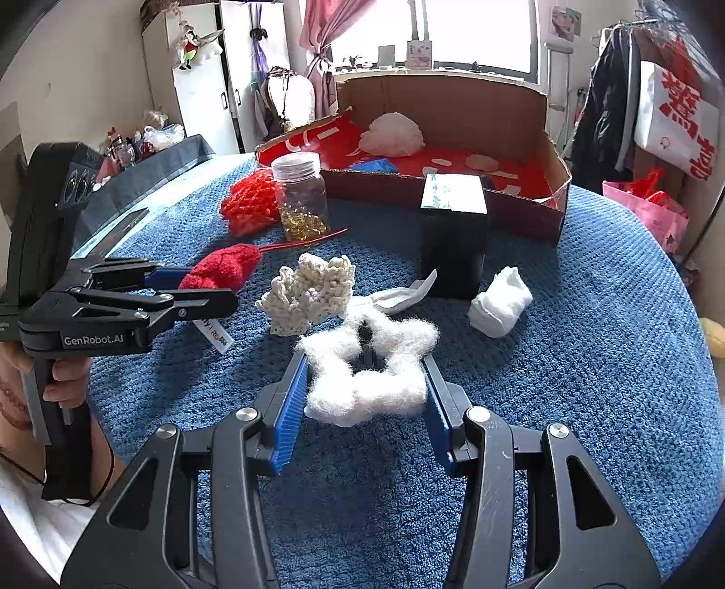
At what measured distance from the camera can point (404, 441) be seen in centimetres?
12.0

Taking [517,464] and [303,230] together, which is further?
[303,230]

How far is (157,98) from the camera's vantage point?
115.4 cm

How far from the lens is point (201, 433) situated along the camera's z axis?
0.069 meters

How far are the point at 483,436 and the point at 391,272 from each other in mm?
156

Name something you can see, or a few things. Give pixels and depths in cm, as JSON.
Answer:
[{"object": "fluffy white wool tuft", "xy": [367, 372], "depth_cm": 10.8}]

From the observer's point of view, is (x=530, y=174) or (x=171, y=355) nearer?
(x=171, y=355)

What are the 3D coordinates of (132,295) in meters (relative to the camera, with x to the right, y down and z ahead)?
(-0.122, 0.003, 0.114)

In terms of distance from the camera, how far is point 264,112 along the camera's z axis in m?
1.560

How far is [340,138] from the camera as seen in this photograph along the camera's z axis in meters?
0.439

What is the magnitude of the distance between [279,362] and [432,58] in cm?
205.2

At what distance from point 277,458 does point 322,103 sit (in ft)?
7.658

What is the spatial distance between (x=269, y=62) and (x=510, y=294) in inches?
89.11

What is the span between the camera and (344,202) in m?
0.300

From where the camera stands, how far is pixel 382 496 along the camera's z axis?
0.100 metres

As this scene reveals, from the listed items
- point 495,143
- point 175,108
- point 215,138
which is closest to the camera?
point 495,143

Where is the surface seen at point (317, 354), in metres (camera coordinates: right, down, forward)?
(-0.018, 0.027, 0.116)

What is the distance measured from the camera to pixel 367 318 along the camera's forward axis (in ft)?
0.433
